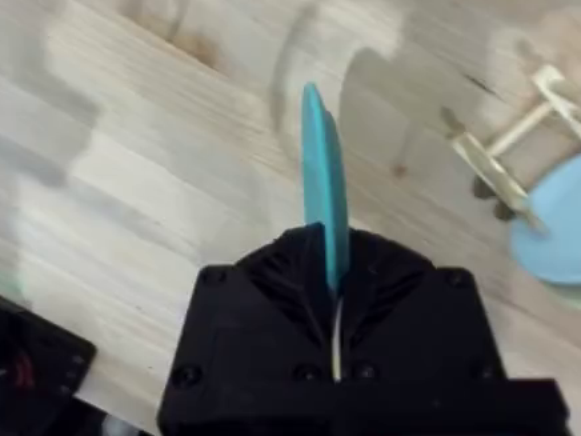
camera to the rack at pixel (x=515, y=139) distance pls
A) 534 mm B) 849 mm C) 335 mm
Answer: C
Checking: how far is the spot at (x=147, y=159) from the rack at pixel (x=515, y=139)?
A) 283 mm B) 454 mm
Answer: A
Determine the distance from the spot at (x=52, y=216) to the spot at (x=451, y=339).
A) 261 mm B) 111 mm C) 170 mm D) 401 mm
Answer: D
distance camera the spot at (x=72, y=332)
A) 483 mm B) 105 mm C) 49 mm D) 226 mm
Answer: A
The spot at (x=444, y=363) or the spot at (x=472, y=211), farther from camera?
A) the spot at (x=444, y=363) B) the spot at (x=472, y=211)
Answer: B
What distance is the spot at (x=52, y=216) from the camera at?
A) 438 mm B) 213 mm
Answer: A
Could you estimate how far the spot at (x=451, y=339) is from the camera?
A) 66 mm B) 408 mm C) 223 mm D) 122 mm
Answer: D
